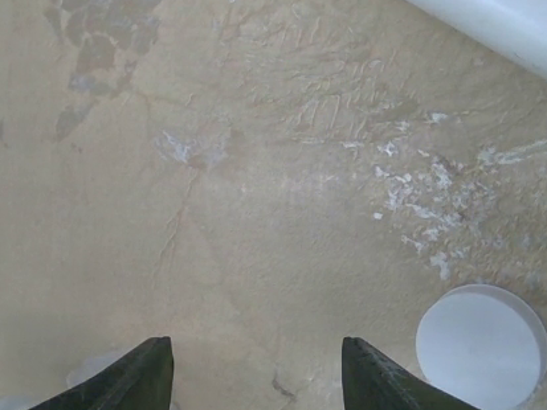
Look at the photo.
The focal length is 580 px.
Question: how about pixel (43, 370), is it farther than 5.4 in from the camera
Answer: yes

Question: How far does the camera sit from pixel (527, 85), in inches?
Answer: around 7.1 in

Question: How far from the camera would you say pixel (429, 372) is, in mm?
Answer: around 191 mm

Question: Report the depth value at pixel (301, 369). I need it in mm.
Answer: around 234 mm

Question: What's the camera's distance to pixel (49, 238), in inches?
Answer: around 12.6 in

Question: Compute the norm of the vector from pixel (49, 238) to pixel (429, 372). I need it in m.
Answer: around 0.221 m

